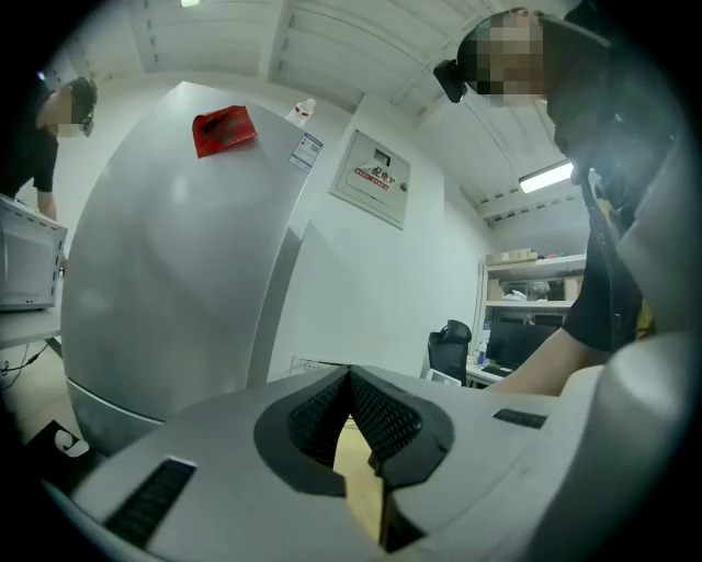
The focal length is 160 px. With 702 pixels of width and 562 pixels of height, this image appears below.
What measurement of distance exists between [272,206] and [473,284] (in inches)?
82.40

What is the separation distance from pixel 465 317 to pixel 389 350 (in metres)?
1.249

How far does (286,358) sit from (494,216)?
320.6 cm

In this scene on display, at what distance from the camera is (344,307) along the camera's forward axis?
30.01 inches

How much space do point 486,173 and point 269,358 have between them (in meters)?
2.704

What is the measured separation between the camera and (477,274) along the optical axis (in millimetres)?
1729

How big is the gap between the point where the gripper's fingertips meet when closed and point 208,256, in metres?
0.352

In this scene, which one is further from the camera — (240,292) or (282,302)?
(282,302)

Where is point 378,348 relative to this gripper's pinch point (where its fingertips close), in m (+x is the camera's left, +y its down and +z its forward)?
(-0.148, 0.302, 0.717)

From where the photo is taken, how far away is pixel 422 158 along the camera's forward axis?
110.3 cm

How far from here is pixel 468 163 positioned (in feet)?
4.667

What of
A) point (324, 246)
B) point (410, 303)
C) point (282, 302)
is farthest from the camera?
point (410, 303)

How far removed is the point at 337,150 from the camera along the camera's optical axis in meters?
0.791

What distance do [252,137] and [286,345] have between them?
71.8cm

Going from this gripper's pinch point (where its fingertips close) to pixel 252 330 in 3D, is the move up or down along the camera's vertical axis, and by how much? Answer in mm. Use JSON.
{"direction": "down", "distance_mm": 58}

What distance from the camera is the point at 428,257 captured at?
3.334 ft

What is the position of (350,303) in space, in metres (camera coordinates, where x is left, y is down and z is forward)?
(-0.006, 0.107, 0.775)

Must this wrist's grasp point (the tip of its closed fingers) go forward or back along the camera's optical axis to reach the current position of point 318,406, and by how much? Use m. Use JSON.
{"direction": "back", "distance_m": 0.040}

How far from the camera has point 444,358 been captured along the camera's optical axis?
100.3cm

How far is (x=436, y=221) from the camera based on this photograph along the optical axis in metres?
1.084

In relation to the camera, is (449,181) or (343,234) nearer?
(343,234)

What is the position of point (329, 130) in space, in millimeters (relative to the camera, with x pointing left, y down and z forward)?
(151, -1161, 1007)

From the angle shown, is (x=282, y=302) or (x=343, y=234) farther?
(x=343, y=234)

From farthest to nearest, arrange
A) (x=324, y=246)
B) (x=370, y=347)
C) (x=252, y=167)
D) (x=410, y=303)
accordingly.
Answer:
(x=410, y=303), (x=370, y=347), (x=324, y=246), (x=252, y=167)

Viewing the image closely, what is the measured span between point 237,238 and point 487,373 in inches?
66.73

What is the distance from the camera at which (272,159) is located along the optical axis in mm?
338

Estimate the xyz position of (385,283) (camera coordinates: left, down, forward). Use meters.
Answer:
(-0.192, 0.015, 0.863)
